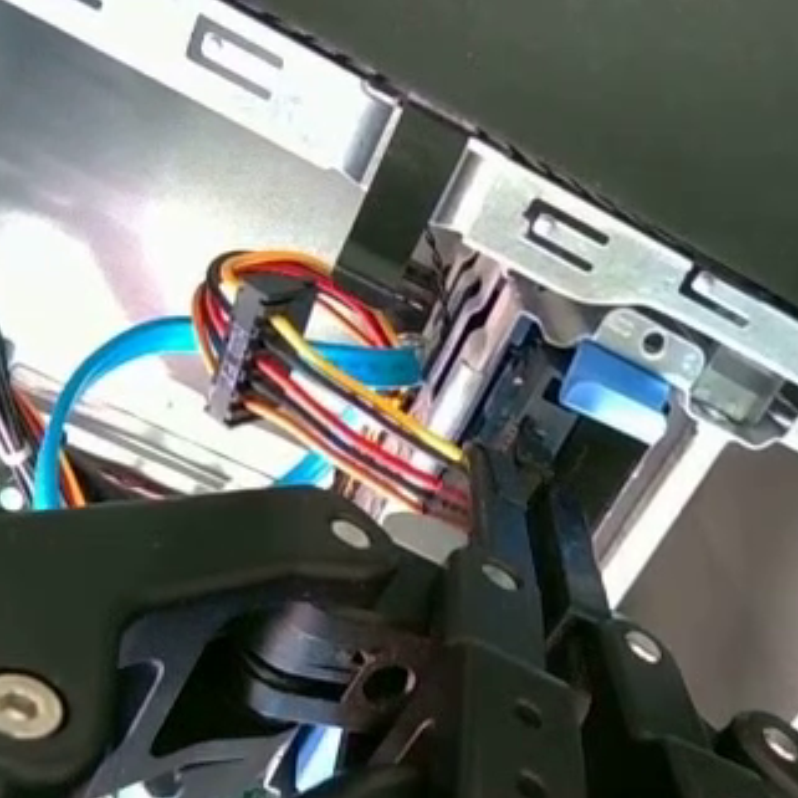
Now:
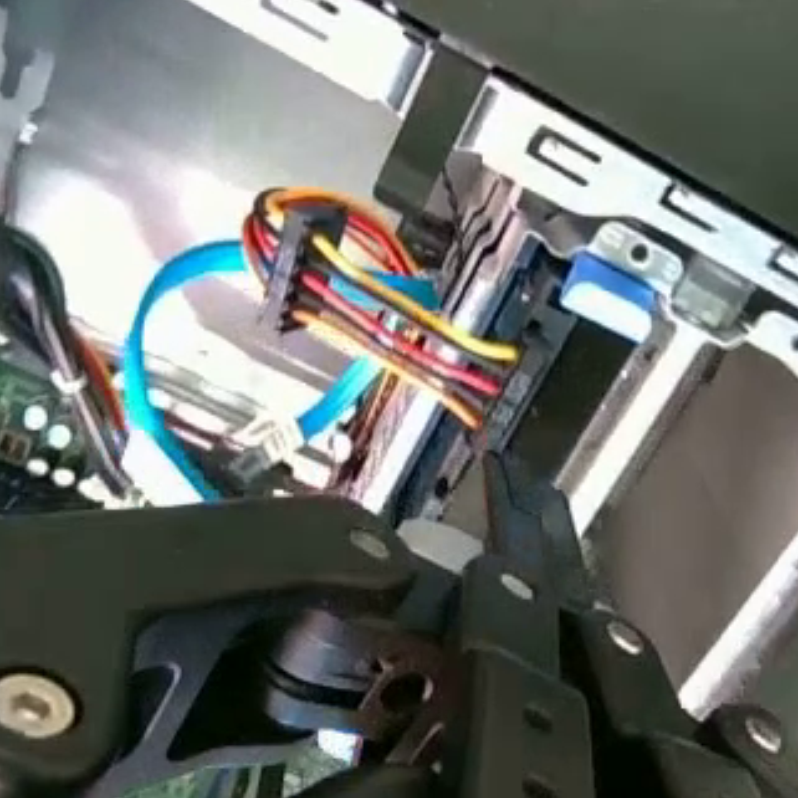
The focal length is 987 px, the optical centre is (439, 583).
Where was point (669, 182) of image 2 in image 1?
[691, 267]
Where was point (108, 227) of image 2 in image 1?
[64, 270]
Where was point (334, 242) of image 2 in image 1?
[297, 322]
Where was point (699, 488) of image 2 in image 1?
[713, 562]
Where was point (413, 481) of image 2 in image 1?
hidden
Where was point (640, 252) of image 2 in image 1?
[654, 341]
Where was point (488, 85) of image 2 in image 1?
[470, 150]
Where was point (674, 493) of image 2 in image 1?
[685, 563]
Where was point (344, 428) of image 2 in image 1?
hidden
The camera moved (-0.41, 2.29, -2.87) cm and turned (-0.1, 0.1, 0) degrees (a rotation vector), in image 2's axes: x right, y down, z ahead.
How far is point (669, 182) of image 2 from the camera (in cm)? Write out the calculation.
In image 1: (691, 267)
Lens distortion: small
Without the rotation = (691, 267) rotated by (0.1, -0.1, 0) degrees = (689, 265)
Shift in y = 265 - 182 = 83 px
Pixels from centre = 265 - 583 = -318 px
Depth = (focal length · move down - pixels from centre · move ahead) / shift = (987 · 2.29 - (-318) · (-2.87)) / 83 = (2260.23 - 912.66) / 83 = 1347.57 / 83 = 16.2 cm
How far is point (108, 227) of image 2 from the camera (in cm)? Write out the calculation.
In image 1: (64, 270)
Lens distortion: small
Without the rotation = (64, 270) rotated by (0.1, -0.1, 0) degrees = (62, 268)
Shift in x = 62 - 108 = -46 px
Pixels from centre = 62 - 439 = -377 px
Depth = (focal length · move right - pixels from centre · move ahead) / shift = (987 · (-0.41) - (-377) · (-2.87)) / (-46) = (-404.67 - 1081.99) / (-46) = -1486.66 / (-46) = 32.3 cm
